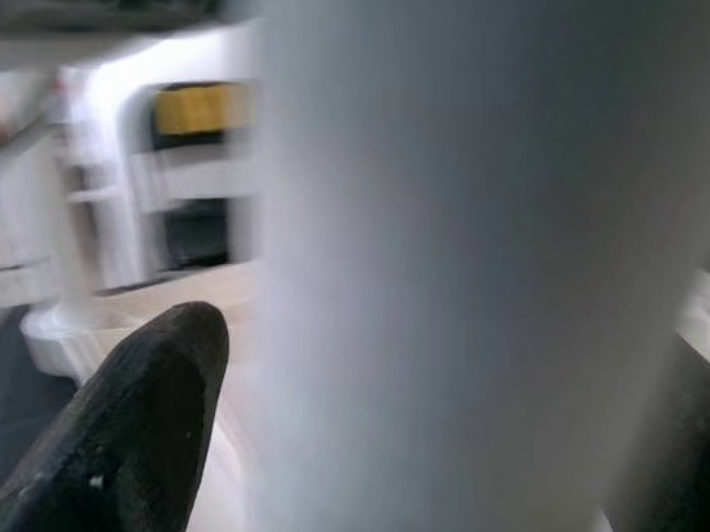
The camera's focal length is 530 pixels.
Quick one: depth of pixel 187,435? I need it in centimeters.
7.5 cm

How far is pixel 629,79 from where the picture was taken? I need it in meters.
0.036 m

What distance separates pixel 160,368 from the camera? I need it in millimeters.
71 mm

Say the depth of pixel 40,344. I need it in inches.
15.0 in

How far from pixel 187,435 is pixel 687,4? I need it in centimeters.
7.4 cm

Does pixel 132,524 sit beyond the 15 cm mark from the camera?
no

